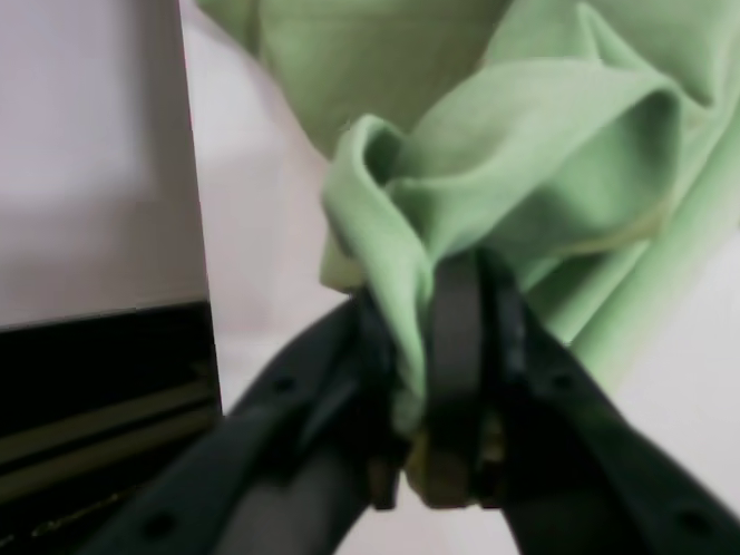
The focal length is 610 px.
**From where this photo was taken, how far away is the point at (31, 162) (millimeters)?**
512

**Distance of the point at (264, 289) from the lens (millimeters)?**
376

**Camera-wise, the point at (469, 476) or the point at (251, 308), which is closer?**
point at (469, 476)

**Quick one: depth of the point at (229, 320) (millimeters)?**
398

